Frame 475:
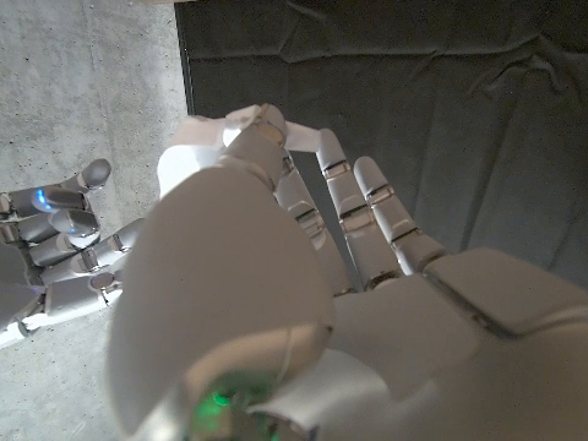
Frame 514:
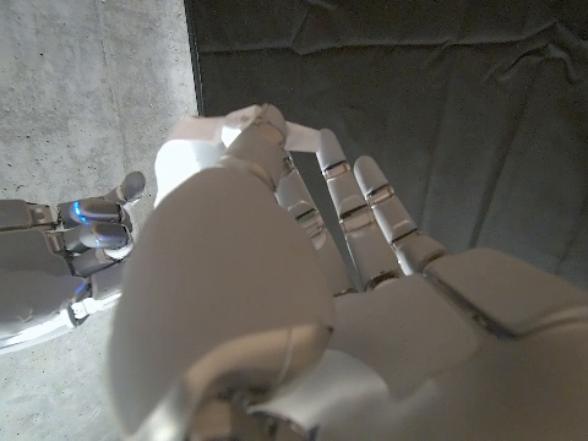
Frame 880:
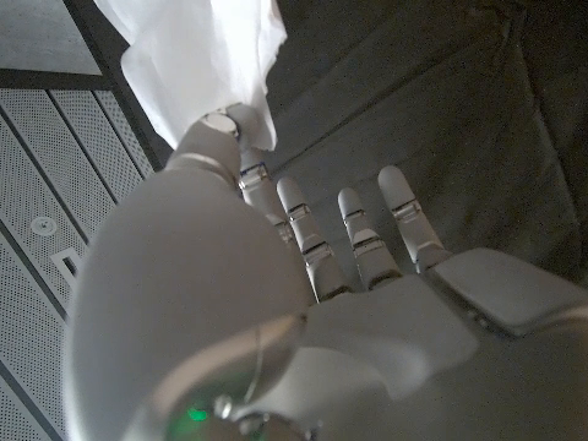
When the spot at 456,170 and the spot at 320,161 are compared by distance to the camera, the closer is the spot at 456,170.
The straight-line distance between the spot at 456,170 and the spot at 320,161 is 0.244 metres.
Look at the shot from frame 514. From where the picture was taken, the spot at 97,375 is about 0.913 metres away.
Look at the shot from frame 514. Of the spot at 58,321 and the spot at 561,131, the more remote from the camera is the spot at 561,131.
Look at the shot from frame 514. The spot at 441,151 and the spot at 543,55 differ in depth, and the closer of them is the spot at 543,55.
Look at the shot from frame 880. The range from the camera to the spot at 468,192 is 0.467 metres.
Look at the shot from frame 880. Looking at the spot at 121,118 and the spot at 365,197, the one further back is the spot at 121,118.
